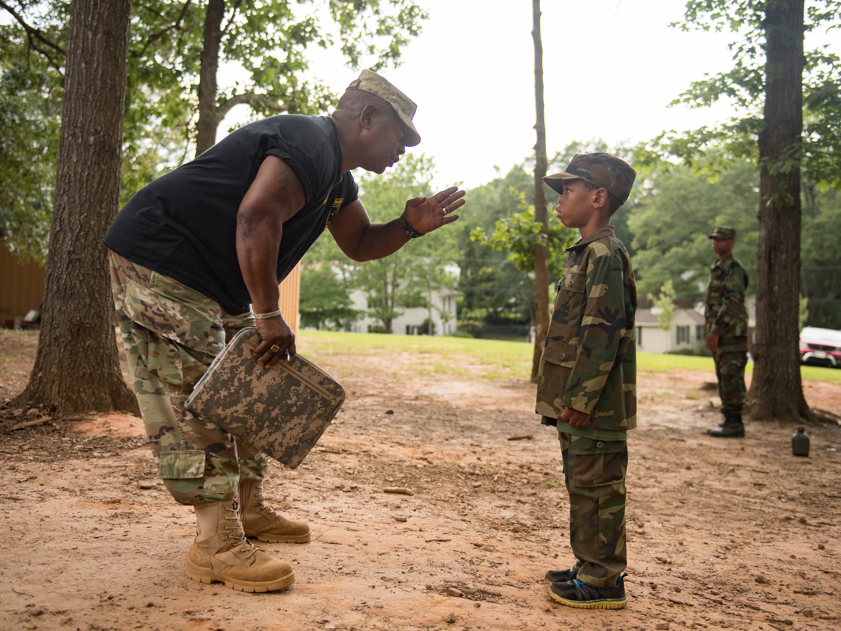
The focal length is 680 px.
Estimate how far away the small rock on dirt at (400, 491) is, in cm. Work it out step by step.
Endpoints: (383, 489), (414, 492)
Real span ≈ 21.8 cm
Span in the image = sqrt((414 - 383)^2 + (492 - 489)^2) = 31 px
Depth = focal length * real span / span in the image = 680 * 21.8 / 31 = 478.2 cm
